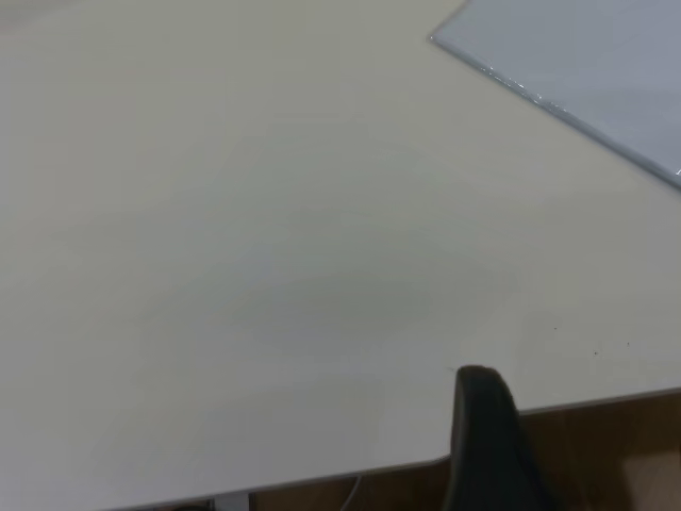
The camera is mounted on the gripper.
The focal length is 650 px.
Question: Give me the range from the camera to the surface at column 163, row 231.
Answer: The surface at column 163, row 231 lies at roughly 53.2 cm from the camera.

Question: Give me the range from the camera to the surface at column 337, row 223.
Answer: The surface at column 337, row 223 lies at roughly 53.2 cm from the camera.

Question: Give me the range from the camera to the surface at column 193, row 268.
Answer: The surface at column 193, row 268 lies at roughly 51.7 cm from the camera.

